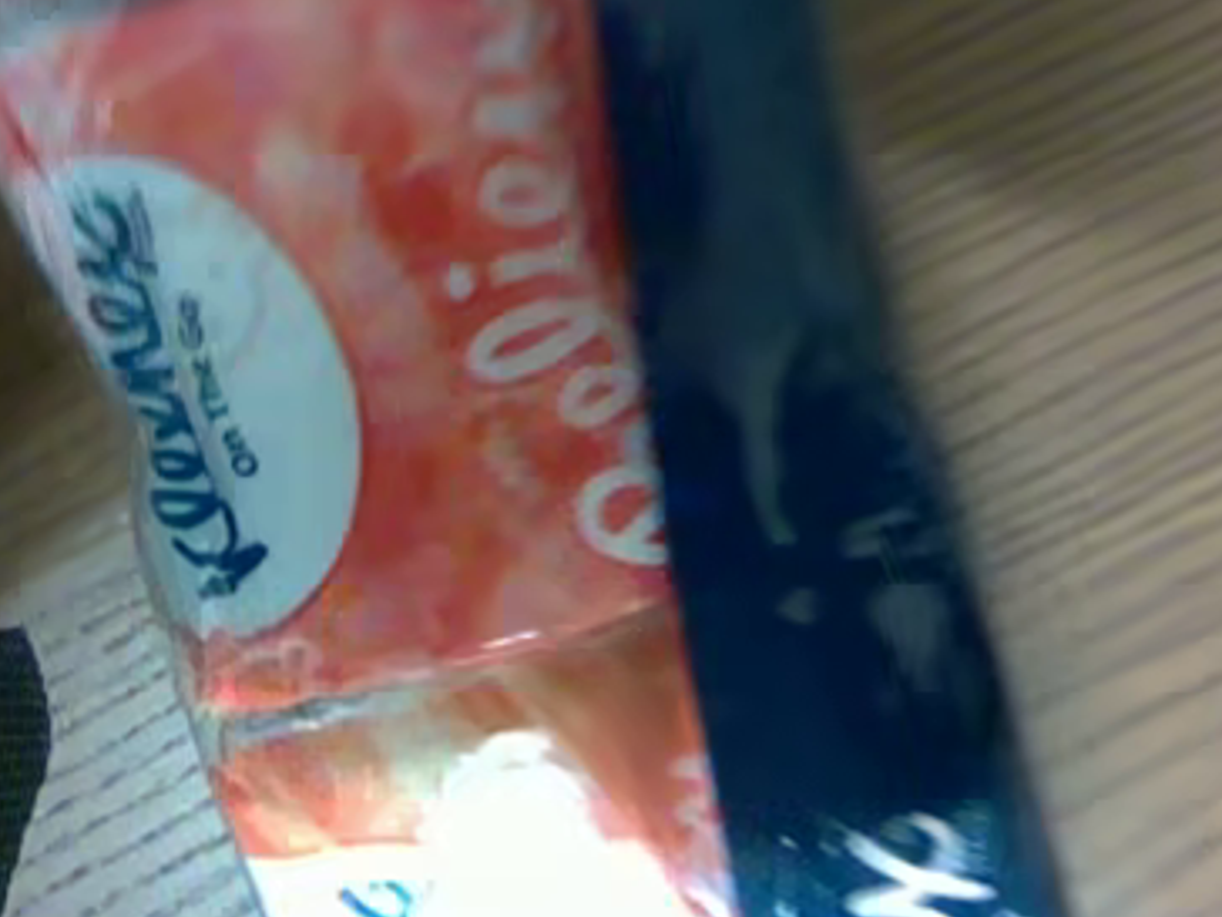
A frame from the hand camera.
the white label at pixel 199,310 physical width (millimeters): 15
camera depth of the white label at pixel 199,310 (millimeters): 74
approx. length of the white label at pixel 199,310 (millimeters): 33
